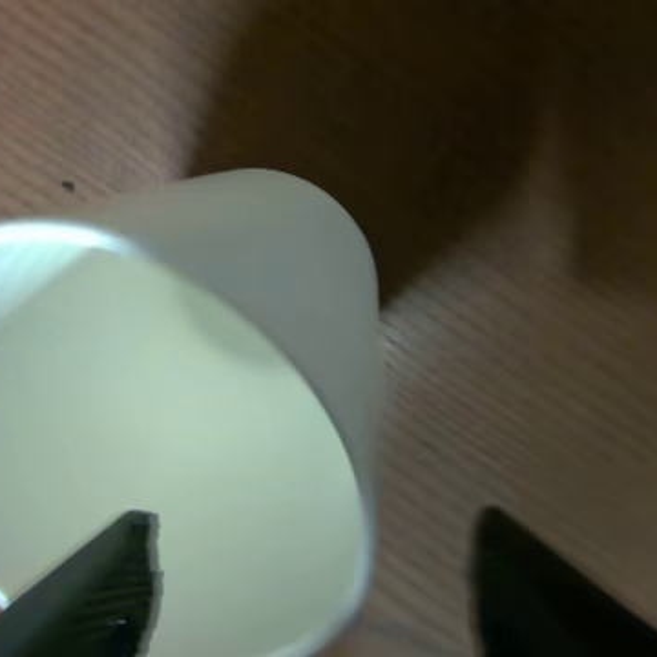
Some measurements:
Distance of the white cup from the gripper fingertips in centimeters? 7.0 cm
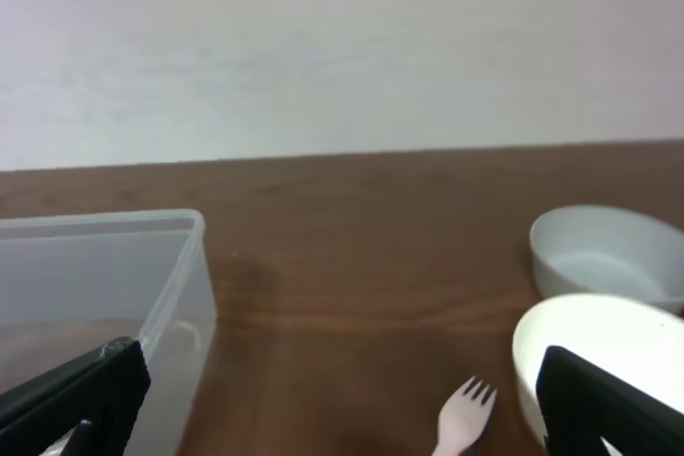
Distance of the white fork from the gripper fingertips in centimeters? 19.7 cm
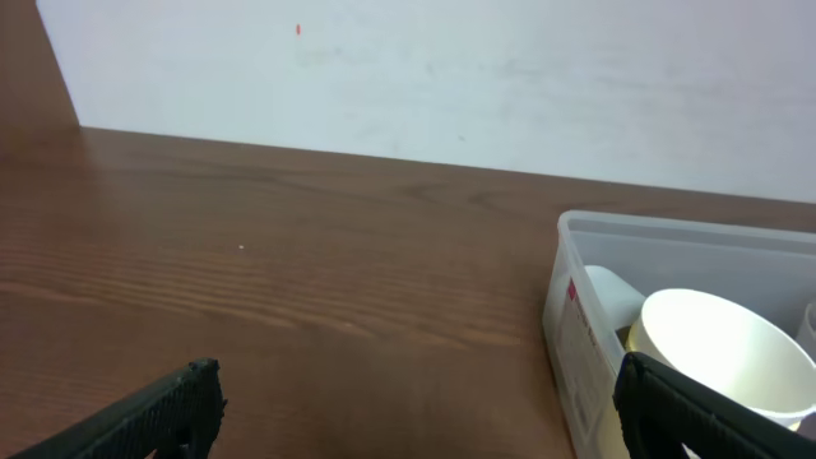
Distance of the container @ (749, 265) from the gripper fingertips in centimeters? 34.2 cm
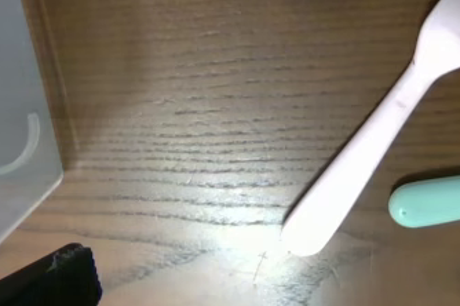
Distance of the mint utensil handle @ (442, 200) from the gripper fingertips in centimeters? 12.9 cm
